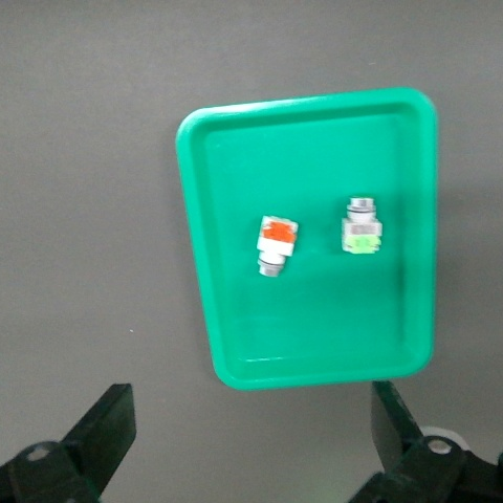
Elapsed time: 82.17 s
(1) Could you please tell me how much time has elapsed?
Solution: The elapsed time is 82.17 s.
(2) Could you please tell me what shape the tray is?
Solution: The tray is roughly rectangular with rounded corners.
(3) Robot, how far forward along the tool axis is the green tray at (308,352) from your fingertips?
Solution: 0.345m
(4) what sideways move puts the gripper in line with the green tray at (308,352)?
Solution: 0.046m right
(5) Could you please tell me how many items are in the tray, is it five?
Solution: No, there are two.
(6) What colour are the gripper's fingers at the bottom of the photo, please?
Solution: The gripper's fingers are black.
